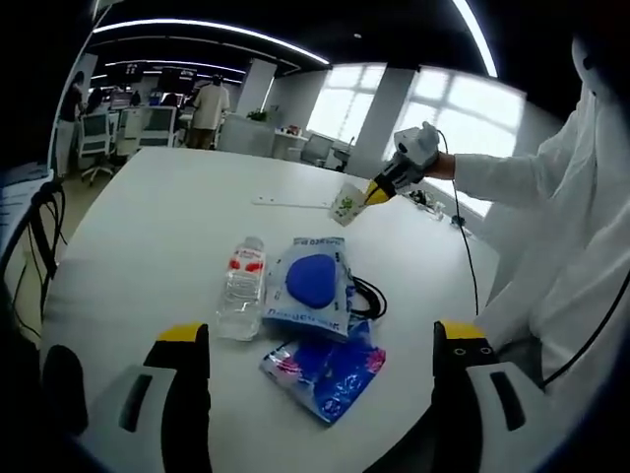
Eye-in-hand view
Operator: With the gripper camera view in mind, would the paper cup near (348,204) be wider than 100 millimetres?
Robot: no
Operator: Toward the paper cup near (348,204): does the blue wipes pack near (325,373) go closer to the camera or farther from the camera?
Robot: farther
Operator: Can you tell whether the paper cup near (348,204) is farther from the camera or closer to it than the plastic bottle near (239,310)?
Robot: farther
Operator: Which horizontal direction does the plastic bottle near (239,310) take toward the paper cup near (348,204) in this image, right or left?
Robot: right
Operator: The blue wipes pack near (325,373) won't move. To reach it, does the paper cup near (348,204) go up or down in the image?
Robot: down
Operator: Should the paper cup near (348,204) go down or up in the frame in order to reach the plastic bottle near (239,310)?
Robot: down
